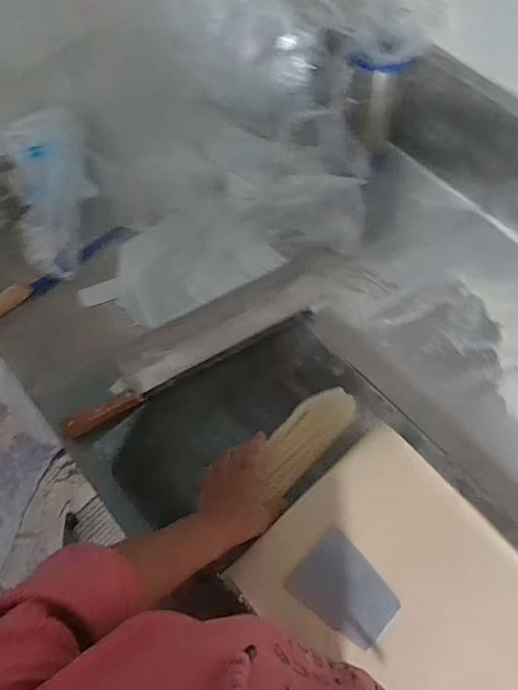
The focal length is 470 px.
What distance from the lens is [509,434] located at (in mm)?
699

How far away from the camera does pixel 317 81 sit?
0.757 metres

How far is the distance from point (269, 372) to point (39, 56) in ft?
1.926

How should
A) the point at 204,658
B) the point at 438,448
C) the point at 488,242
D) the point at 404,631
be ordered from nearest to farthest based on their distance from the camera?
the point at 204,658 < the point at 404,631 < the point at 438,448 < the point at 488,242

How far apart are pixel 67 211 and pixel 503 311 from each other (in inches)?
29.09

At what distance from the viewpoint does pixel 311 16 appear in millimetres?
725

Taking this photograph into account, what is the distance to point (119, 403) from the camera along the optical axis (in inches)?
26.67

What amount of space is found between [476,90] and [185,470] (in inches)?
28.74

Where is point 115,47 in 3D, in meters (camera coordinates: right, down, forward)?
(-0.224, -0.466, 0.731)

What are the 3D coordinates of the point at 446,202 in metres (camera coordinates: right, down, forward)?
(0.343, -0.261, 0.855)

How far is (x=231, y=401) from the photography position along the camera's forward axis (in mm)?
694

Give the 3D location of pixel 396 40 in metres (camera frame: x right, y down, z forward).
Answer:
(0.208, -0.460, 0.706)

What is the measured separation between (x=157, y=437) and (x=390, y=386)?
364 millimetres

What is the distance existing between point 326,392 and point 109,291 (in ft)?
1.293

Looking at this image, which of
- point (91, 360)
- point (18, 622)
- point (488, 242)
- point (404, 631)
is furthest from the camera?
point (488, 242)

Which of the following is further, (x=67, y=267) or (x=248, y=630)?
(x=67, y=267)

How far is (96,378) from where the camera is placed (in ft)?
2.421

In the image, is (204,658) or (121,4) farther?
(121,4)

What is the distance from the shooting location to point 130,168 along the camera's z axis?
80.7 cm

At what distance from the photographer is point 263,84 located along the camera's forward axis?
0.768m

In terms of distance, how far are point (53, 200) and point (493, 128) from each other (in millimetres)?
724

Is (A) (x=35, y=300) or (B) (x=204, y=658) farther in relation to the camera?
(A) (x=35, y=300)

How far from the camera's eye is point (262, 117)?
787 millimetres
